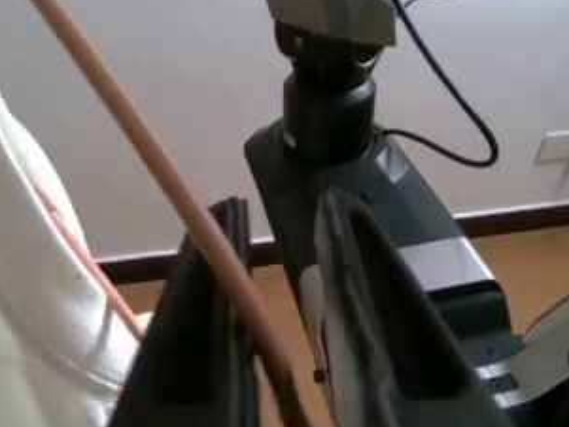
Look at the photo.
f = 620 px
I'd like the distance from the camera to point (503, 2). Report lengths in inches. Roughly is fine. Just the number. 64
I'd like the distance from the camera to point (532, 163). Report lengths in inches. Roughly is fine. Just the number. 79
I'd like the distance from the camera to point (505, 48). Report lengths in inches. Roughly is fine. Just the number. 67
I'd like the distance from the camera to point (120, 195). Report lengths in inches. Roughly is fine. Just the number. 63
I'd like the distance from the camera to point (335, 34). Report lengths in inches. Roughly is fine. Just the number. 19
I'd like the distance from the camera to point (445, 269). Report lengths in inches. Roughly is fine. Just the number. 19
